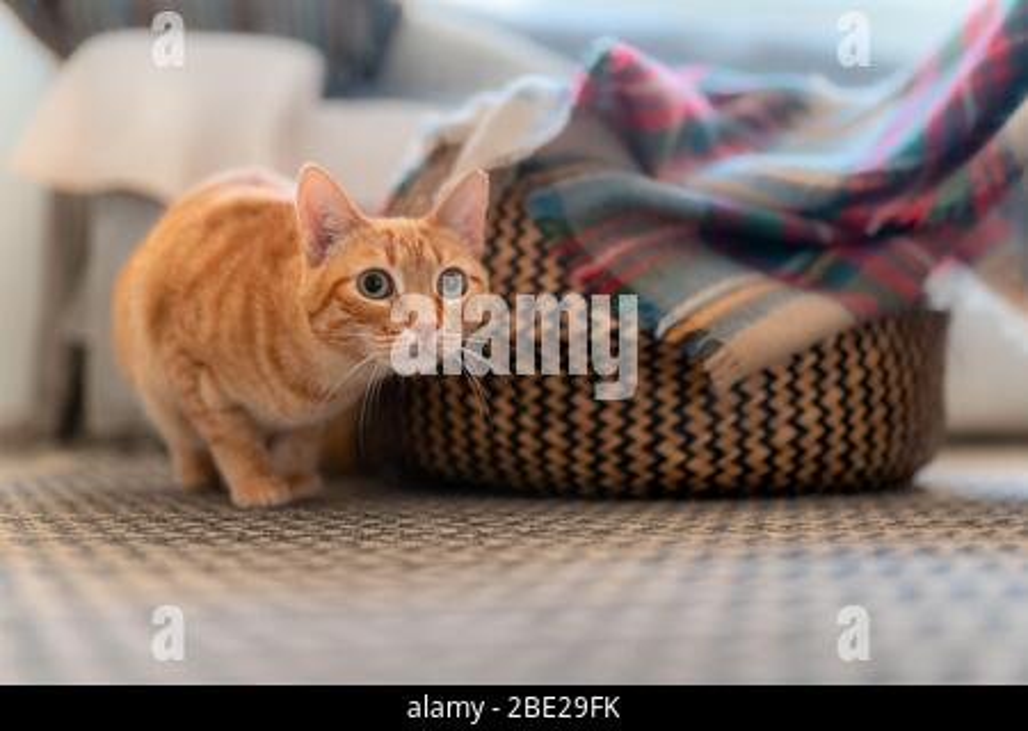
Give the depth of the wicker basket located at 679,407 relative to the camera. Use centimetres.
Around 118.6 cm.

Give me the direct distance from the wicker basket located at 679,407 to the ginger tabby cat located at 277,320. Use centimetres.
Around 26.8 cm.

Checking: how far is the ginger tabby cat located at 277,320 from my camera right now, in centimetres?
Around 114.5 cm.

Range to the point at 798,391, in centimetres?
Around 119.2 cm.

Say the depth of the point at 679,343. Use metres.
Around 1.174 m.

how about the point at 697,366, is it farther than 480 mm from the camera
Yep.

